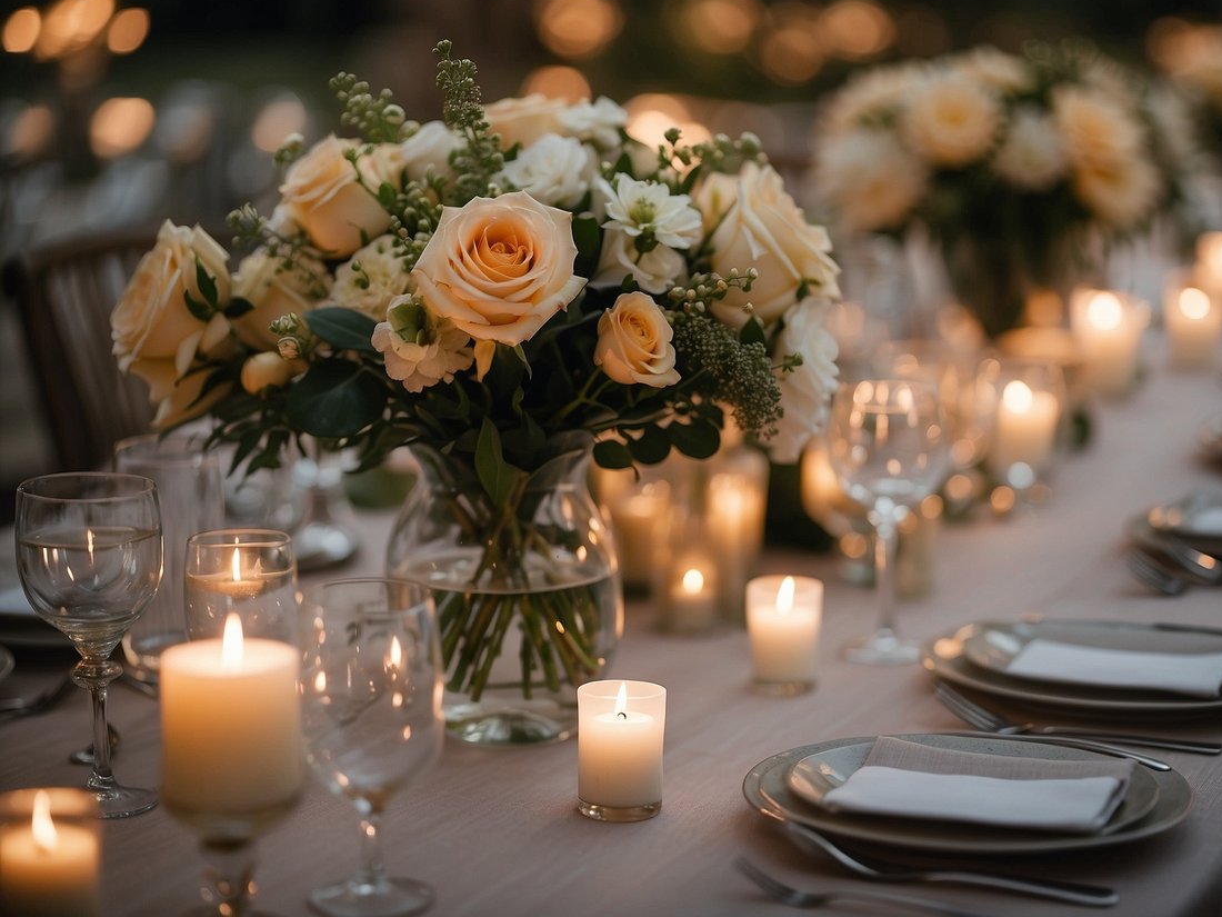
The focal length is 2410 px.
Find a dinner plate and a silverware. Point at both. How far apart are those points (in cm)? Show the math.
Dinner plate: at (962, 835), depth ~ 135.2 cm
Silverware: at (954, 876), depth ~ 132.2 cm
Gap across the image ~ 1.9 cm
Depth gap = 135.2 - 132.2 = 3.0 cm
Distance = sqrt(gap across the image**2 + depth gap**2) = sqrt(1.9**2 + 3.0**2) = 3.6 cm
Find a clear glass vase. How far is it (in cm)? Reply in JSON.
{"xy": [512, 589], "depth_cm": 154.1}
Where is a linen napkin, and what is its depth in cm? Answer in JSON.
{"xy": [982, 788], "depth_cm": 138.5}
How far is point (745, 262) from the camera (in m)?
1.539
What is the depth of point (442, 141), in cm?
155.9
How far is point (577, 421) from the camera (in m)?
1.532
